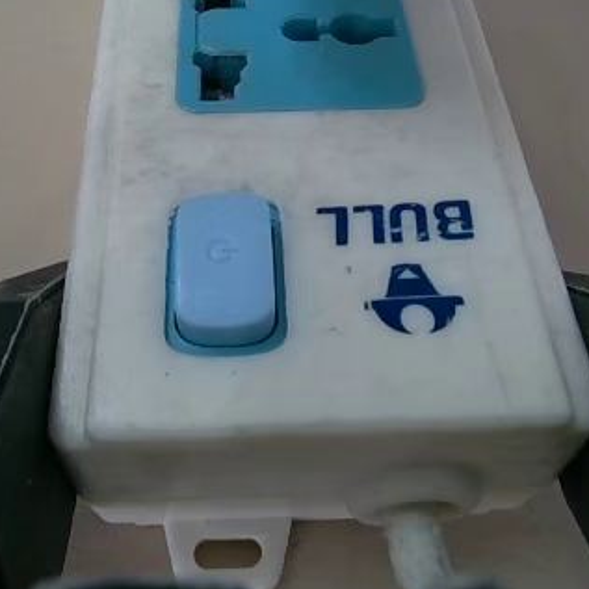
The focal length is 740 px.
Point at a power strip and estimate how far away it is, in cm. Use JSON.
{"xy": [318, 326], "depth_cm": 7.4}
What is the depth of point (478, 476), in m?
0.075
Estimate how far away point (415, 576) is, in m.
0.075
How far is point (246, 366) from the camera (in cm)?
7.1
